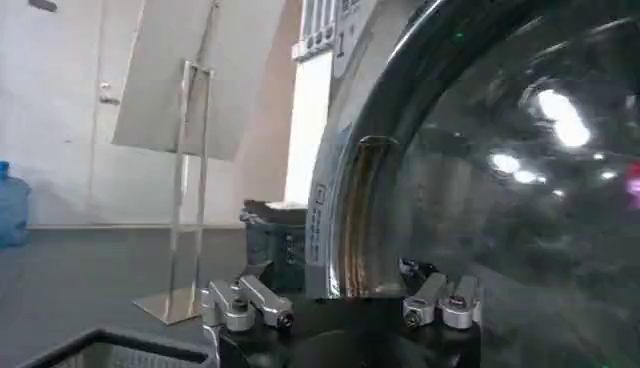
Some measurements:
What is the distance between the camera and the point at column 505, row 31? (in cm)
28.3 centimeters

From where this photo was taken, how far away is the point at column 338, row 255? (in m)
0.380 meters

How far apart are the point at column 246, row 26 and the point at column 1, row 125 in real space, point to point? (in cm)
221.6 centimeters

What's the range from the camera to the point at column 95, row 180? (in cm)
271.0 centimeters

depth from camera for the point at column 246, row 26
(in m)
1.506 meters

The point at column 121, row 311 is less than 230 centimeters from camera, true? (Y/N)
Y

